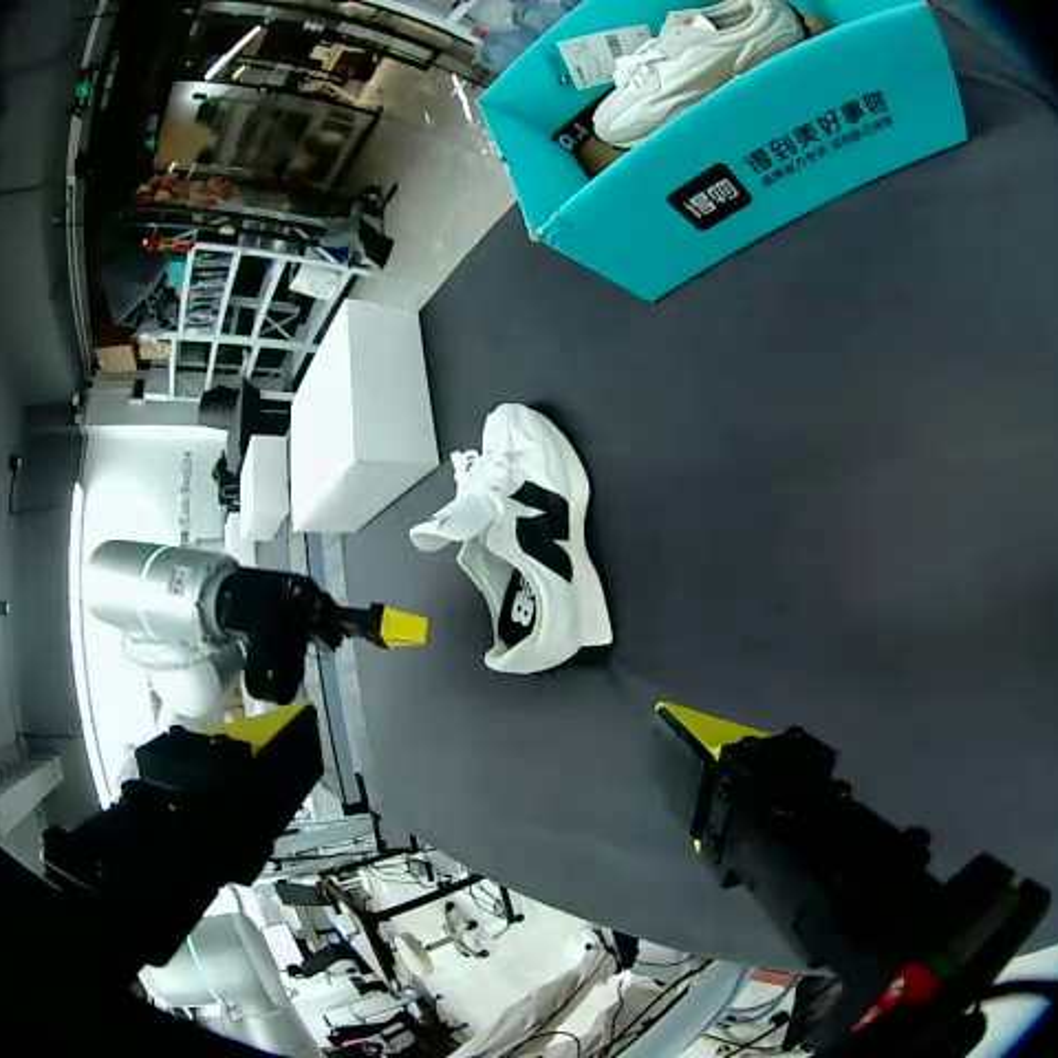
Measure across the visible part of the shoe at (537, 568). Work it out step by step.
Physical span ≈ 23.6 cm
Edges: (466, 451), (584, 646)
Span in the image = √((584 - 466)² + (646 - 451)²) = 228 px
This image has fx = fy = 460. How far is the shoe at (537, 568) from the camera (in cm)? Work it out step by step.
Distance from the camera = focal length × physical span / span in the image = 460 × 23.6 / 228 = 47.6 cm
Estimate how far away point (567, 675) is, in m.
0.490
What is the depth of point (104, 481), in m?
3.471
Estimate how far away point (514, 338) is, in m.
0.551
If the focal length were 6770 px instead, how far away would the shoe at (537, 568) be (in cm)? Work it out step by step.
Distance from the camera = focal length × physical span / span in the image = 6770 × 23.6 / 228 = 700.8 cm
